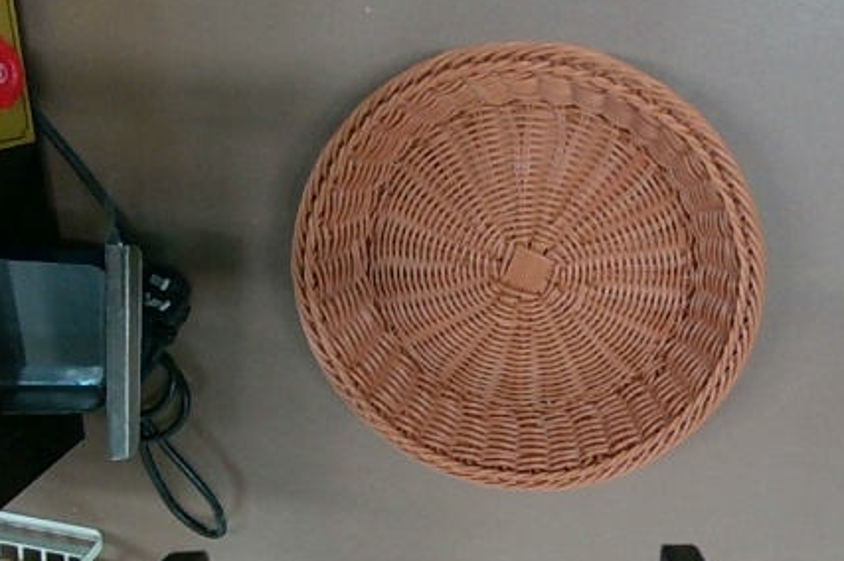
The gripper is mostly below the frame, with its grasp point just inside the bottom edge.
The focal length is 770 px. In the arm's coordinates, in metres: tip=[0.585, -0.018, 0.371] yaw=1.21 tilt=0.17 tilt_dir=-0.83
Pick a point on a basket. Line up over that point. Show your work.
Basket: at (528, 263)
Going straight down, the gripper lands at: (556, 209)
Offset right in the picture ~ -0.019 m
Offset up in the picture ~ -0.036 m
Picture right, in the arm's axes = (cos(yaw), sin(yaw)) = (cos(1.21), sin(1.21)) = (0.353, 0.936)
Picture up, in the arm's axes = (-sin(yaw), cos(yaw)) = (-0.936, 0.353)
Move = offset right * picture right + offset up * picture up = -0.019 * (0.353, 0.936) + (-0.036) * (-0.936, 0.353) = (0.027, -0.030) m
New position = tip + move = (0.585, -0.018) + (0.027, -0.030) = (0.612, -0.048) m
Length of the move = sqrt(0.027**2 + (-0.030)**2) = 0.040 m
Already lined up (within 0.02 m)? 0.040 >= 0.02, so no
